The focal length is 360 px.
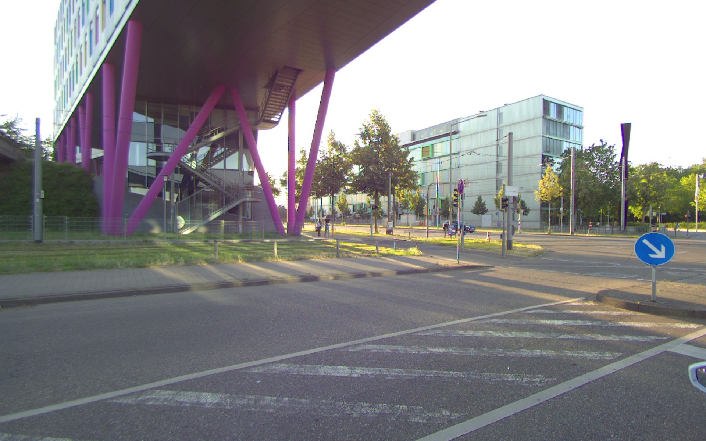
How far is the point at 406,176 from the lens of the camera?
39.7 metres

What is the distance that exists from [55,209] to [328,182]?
27.8 m

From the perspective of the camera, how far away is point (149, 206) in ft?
106

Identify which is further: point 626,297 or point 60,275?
point 60,275

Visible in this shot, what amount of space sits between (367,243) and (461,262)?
872cm

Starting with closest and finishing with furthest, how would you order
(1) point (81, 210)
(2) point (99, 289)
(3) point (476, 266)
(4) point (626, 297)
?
(4) point (626, 297)
(2) point (99, 289)
(3) point (476, 266)
(1) point (81, 210)

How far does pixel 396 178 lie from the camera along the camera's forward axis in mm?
38293

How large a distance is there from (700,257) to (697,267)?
208 inches

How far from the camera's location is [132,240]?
20224 mm

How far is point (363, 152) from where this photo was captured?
122 feet

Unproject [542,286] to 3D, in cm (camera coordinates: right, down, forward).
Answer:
(457, 150, 887)

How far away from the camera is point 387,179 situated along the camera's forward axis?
36997 mm

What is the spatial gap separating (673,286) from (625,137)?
6934 centimetres

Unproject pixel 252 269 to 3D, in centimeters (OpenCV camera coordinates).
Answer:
(-304, 131, 1062)

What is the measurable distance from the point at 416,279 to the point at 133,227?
93.0 feet

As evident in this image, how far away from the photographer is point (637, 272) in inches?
448

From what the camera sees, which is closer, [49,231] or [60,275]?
[60,275]

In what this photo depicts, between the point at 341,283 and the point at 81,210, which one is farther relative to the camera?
the point at 81,210

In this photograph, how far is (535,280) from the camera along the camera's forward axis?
9.82 meters

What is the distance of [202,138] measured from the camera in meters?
29.6

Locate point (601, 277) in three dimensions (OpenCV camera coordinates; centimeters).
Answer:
(706, 151, 1040)

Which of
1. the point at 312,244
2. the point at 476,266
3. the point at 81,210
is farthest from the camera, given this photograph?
the point at 81,210

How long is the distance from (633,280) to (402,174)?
30361 mm
